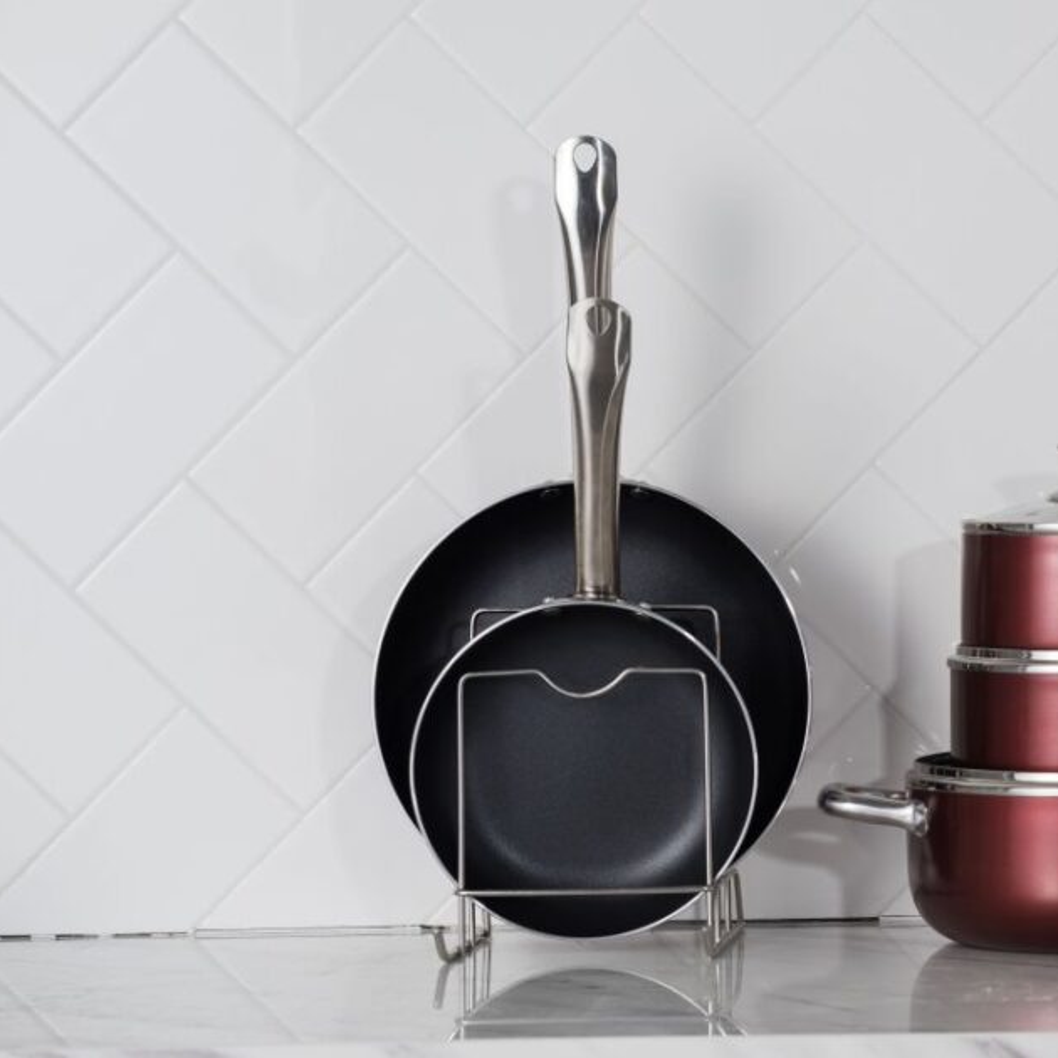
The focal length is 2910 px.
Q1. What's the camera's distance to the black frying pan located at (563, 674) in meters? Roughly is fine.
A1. 1.8 m

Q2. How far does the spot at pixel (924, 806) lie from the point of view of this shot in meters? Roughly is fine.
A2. 1.7 m

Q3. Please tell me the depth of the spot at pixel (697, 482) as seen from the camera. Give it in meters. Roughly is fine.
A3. 1.8 m

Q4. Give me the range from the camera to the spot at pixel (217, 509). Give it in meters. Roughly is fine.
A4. 1.8 m

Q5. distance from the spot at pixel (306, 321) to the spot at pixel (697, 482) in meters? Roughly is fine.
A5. 0.3 m

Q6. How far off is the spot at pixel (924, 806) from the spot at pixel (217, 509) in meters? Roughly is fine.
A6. 0.5 m

